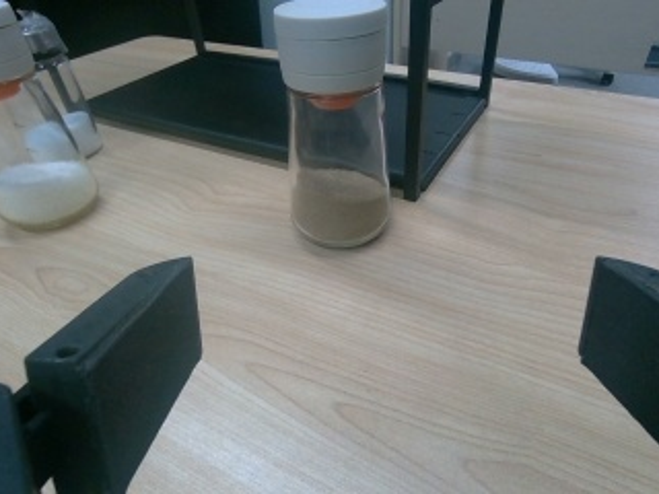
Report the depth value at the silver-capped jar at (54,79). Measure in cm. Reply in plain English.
The depth is 37.7 centimetres.
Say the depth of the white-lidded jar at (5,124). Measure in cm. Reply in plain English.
It's 28.5 centimetres away.
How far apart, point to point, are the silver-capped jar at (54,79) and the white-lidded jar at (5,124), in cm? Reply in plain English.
Around 11.4 centimetres, point to point.
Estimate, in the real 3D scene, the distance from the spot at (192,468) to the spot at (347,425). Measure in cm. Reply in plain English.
I'd say 6.8 centimetres.
